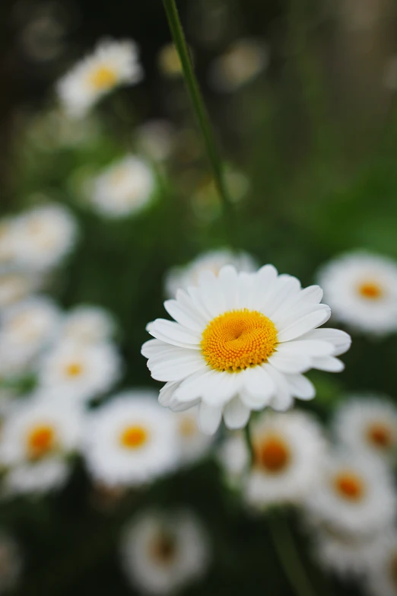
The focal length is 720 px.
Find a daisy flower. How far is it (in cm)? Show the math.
Pixel: (241, 345)
Endpoints: (150, 368), (343, 332)
Apparent span = √((343 - 150)² + (368 - 332)²) = 196 px
Real span ≈ 4.7 cm
Depth = focal length × real span / apparent span = 720 × 4.7 / 196 = 17.3 cm
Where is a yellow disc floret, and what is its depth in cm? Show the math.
Pixel: (238, 340)
Endpoints: (202, 351), (276, 329)
Apparent span = √((276 - 202)² + (351 - 329)²) = 77 px
Real span ≈ 1.9 cm
Depth = focal length × real span / apparent span = 720 × 1.9 / 77 = 17.8 cm
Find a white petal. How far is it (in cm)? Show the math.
Pixel: (305, 323)
Endpoints: (278, 339), (330, 309)
Apparent span = √((330 - 278)² + (339 - 309)²) = 60 px
Real span ≈ 1.4 cm
Depth = focal length × real span / apparent span = 720 × 1.4 / 60 = 16.8 cm
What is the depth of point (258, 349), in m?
0.173
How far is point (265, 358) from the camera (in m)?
0.173
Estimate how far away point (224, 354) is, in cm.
17.4
